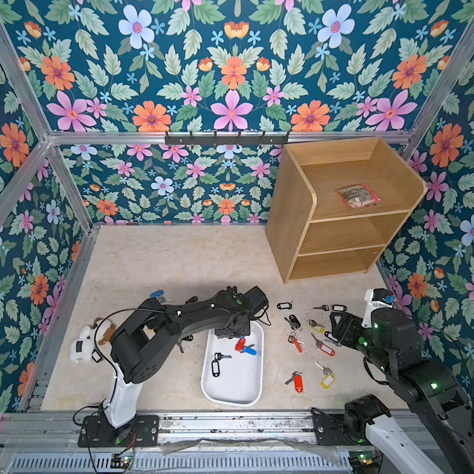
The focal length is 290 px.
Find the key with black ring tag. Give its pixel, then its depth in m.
(294, 324), 0.938 m
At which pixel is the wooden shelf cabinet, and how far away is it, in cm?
(309, 229), 82.3 cm
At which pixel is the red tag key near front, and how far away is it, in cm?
(296, 375), 84.3 cm
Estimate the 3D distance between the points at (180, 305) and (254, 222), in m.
0.778
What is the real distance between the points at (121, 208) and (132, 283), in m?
0.345
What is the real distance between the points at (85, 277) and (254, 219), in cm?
71.1
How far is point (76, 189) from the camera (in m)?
1.124
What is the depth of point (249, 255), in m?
1.129
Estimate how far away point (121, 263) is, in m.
1.110
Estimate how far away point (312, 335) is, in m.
0.919
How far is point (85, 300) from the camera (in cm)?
100.4
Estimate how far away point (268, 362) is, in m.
0.869
